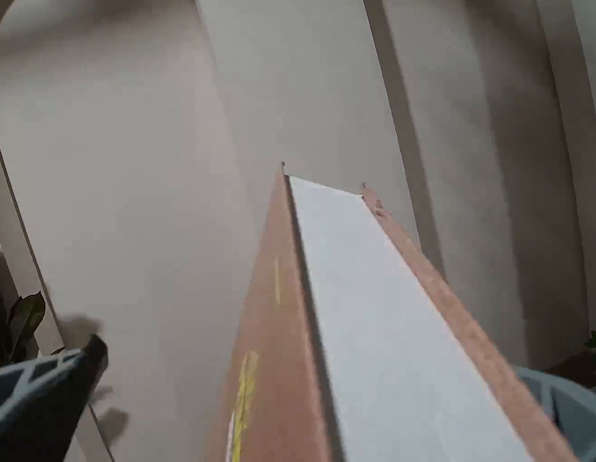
What's the range from the camera to the spot at pixel [220, 50] in metres?
Around 1.29m.
What's the range from the camera to the spot at pixel [414, 159] in metres?
Around 1.65m.
What's the range from the camera to the spot at pixel [93, 318] in metres?
Around 1.52m.
